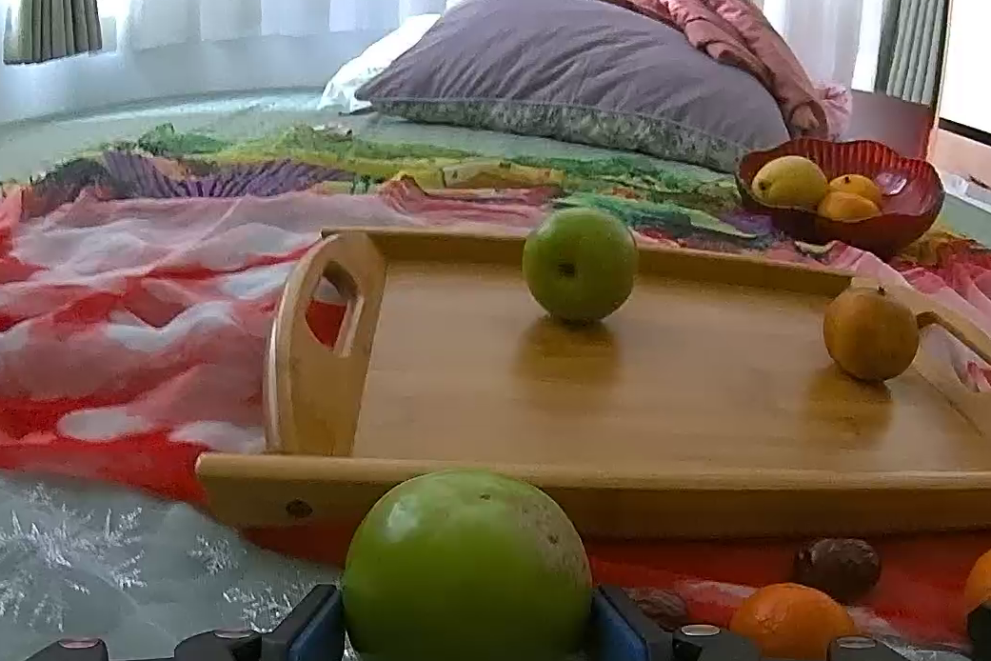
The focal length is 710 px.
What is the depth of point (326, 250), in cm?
33.9
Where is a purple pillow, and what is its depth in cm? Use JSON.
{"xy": [578, 69], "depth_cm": 94.9}
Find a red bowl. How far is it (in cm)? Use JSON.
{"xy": [911, 184], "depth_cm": 59.7}
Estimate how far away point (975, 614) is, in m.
0.17
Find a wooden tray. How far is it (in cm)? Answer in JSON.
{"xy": [700, 412], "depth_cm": 28.6}
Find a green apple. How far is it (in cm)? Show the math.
Position in the image: (578, 257)
Opposite edges: (579, 208), (579, 323)
Apparent size = 323 - 208 = 115 px
Physical size: about 5.6 cm
Distance = focal length * physical size / apparent size = 710 * 5.6 / 115 = 34.6 cm
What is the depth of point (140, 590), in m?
0.18
